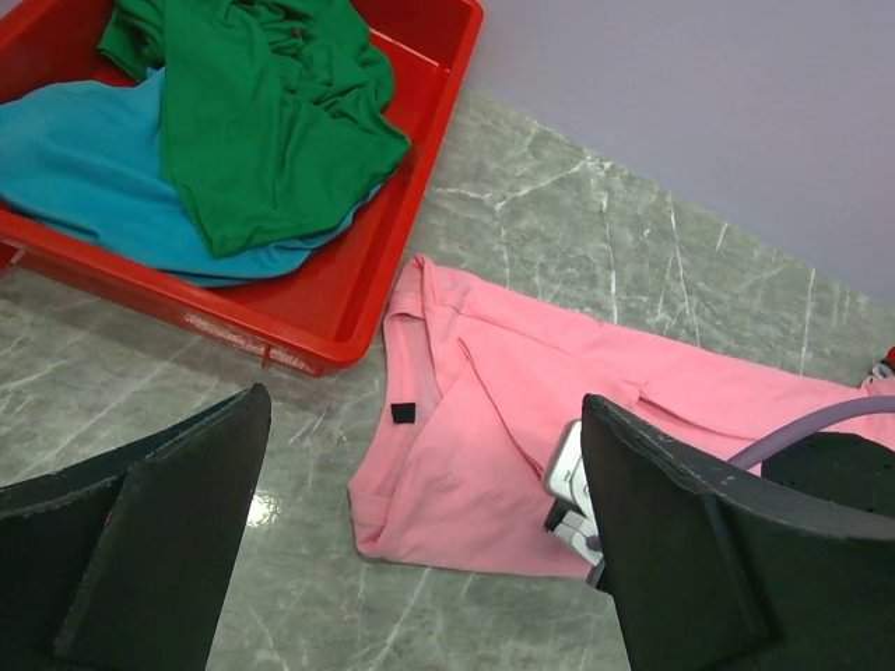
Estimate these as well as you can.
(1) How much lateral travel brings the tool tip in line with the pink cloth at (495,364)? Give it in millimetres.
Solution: right by 46 mm
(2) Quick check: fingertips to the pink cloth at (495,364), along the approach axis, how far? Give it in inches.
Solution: 7.9 in
